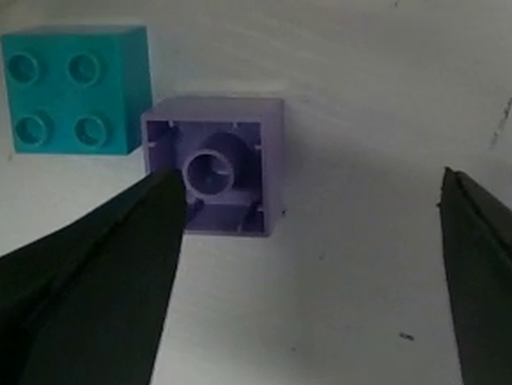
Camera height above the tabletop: 0.182 meters
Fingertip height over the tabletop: 0.042 meters
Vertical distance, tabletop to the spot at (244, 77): 0.000 meters
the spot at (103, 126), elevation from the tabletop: 0.022 meters
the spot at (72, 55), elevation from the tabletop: 0.022 meters
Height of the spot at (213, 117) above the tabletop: 0.022 meters
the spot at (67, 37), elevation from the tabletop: 0.019 meters
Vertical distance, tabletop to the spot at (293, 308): 0.000 meters
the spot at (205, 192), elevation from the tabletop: 0.021 meters
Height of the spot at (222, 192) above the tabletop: 0.021 meters
